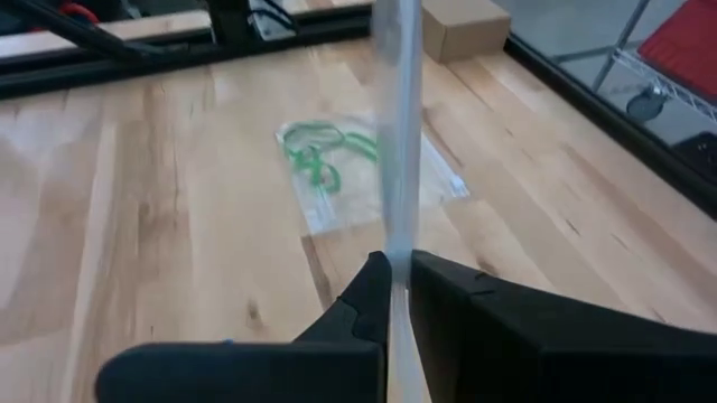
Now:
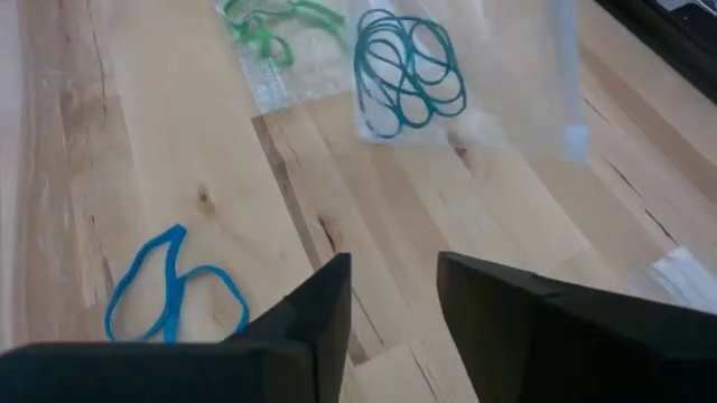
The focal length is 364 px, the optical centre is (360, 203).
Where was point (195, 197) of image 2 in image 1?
[245, 312]
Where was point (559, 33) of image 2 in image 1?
[581, 170]
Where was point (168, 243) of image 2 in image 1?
hidden
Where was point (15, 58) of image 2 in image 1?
[109, 174]
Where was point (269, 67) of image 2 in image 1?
[320, 193]
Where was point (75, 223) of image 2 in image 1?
[136, 330]
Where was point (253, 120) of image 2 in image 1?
[303, 239]
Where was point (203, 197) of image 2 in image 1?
[253, 314]
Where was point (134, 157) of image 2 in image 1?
[195, 269]
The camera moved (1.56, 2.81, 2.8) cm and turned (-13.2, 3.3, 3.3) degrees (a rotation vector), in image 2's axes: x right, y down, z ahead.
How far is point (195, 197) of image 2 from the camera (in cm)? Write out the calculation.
Same point in image 1: (245, 312)
Lens distortion: small
Corrected for the turn = (245, 312) rotated by (13.2, -3.3, -3.3) degrees = (231, 233)
Shift in x = 231 - 195 = 36 px
Pixels from centre = 231 - 360 = -129 px
Depth = (focal length * move right - pixels from centre * move ahead) / shift = (364 * 1.56 - (-129) * 2.8) / 36 = (567.84 - (-361.2)) / 36 = 929.04 / 36 = 25.8 cm
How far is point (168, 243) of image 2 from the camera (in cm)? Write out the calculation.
Same point in image 1: hidden, so can't triangulate
Depth by eye ~ 23.5 cm
